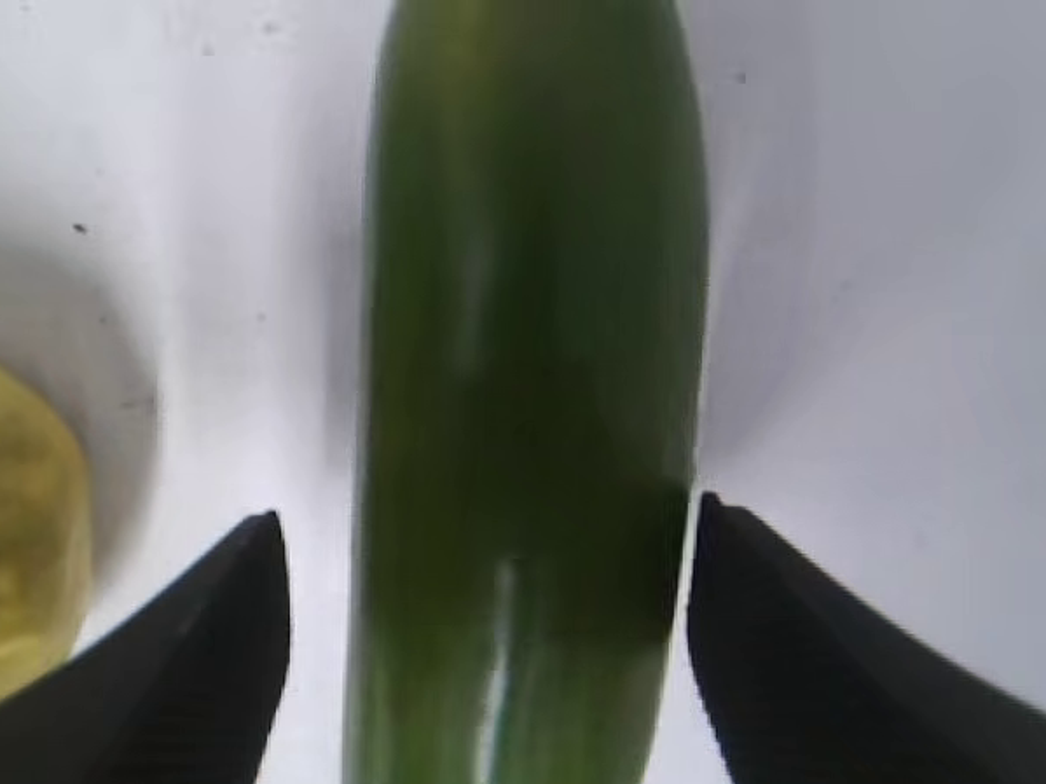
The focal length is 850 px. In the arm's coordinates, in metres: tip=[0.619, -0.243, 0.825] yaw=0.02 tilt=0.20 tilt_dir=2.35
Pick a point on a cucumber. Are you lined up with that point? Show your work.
Cucumber: at (529, 421)
Where the gripper would land: (489, 567)
Offset right in the image: about 0.006 m
Offset up in the image: about 0.025 m
Image right, in the arm's axes = (cos(yaw), sin(yaw)) = (cos(0.02), sin(0.02)) = (1.000, 0.020)
Image up, in the arm's axes = (-sin(yaw), cos(yaw)) = (-0.020, 1.000)
Move = offset right * image right + offset up * image up = 0.006 * (1.000, 0.020) + 0.025 * (-0.020, 1.000) = (0.005, 0.025) m
New position = tip + move = (0.619, -0.243) + (0.005, 0.025) = (0.624, -0.218) m
Length of the move = sqrt(0.005^2 + 0.025^2) = 0.025 m
Lined up (within 0.02 m)? 0.025 >= 0.02, so no
